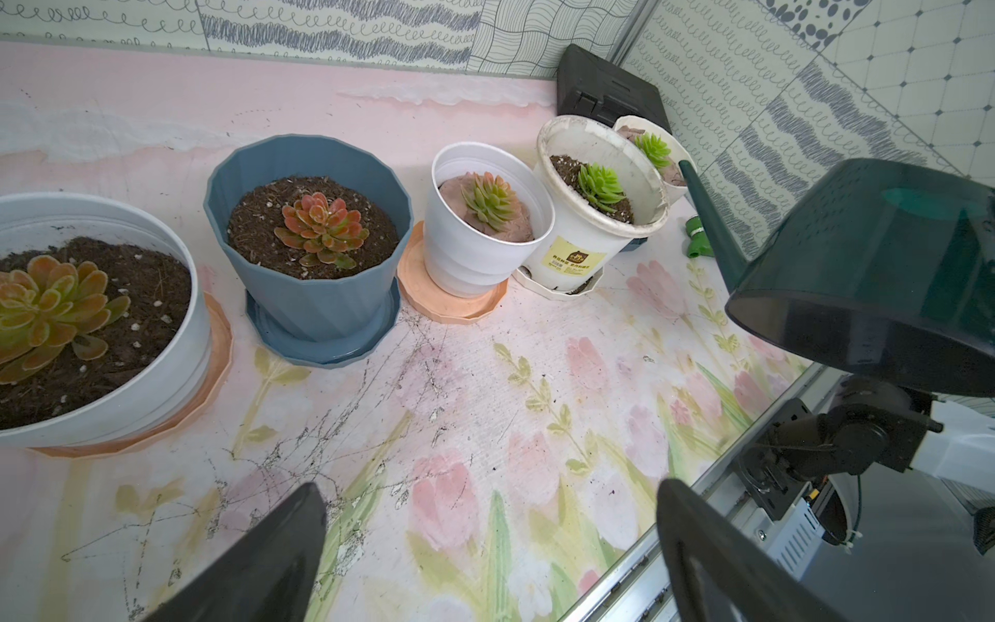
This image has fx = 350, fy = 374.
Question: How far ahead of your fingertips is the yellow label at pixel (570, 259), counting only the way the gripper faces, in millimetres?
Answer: 322 millimetres or so.

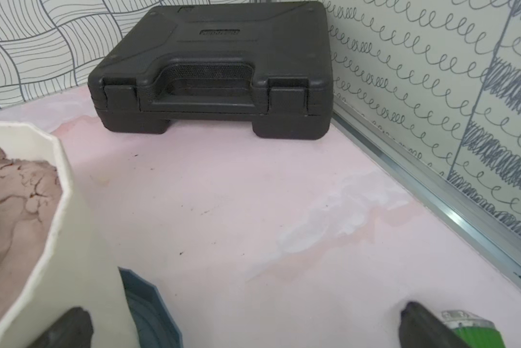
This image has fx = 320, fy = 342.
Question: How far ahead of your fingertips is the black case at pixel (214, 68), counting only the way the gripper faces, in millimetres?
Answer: 244 millimetres or so.

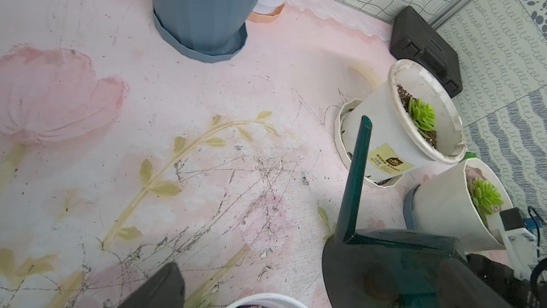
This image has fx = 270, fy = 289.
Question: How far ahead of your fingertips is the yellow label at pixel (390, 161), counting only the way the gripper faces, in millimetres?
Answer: 285 millimetres or so.

